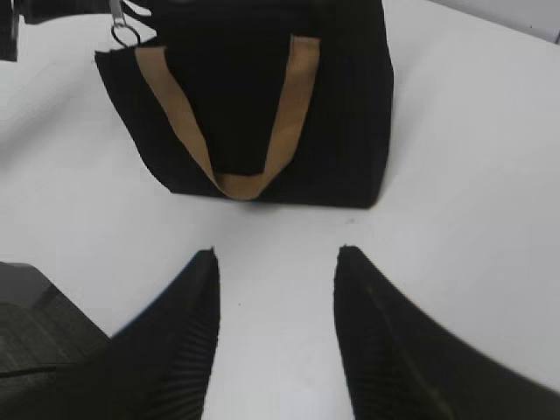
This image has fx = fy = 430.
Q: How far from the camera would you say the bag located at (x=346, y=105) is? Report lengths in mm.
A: About 349 mm.
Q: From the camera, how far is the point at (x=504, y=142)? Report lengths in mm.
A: About 455 mm.
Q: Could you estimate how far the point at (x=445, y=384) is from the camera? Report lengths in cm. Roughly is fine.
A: About 6 cm.
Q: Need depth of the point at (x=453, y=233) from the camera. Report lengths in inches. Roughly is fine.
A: About 17 in.
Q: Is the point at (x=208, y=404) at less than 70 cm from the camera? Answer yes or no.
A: Yes.
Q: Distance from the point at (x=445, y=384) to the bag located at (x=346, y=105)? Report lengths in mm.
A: About 305 mm.
